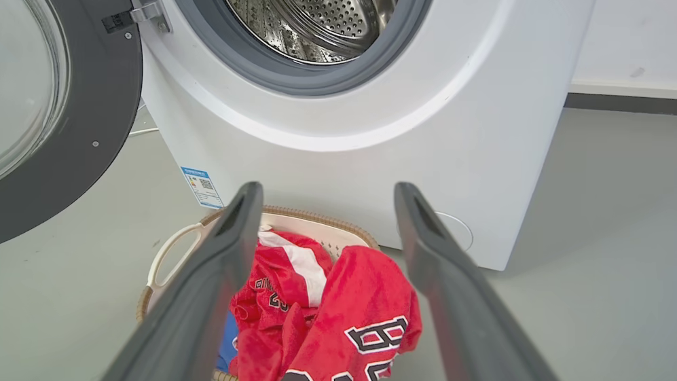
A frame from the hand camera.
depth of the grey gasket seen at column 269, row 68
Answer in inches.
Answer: 18.0
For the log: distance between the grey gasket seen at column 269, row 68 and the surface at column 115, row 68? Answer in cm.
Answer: 20.5
